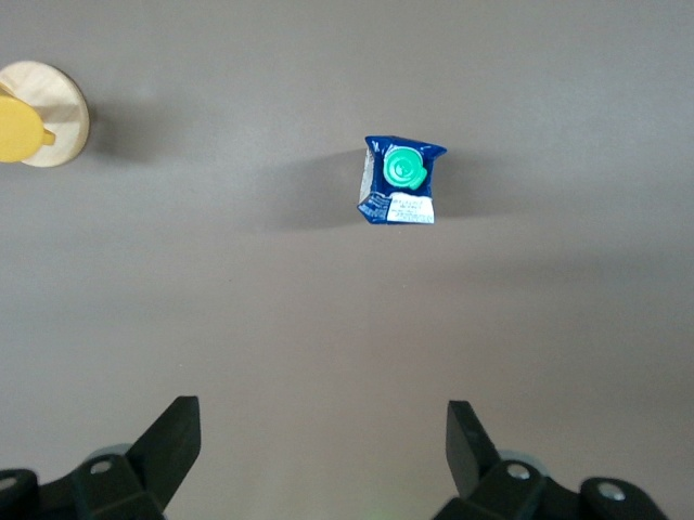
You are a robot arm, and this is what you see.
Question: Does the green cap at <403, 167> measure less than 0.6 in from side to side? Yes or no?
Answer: No.

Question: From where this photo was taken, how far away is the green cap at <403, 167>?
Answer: 13.4 in.

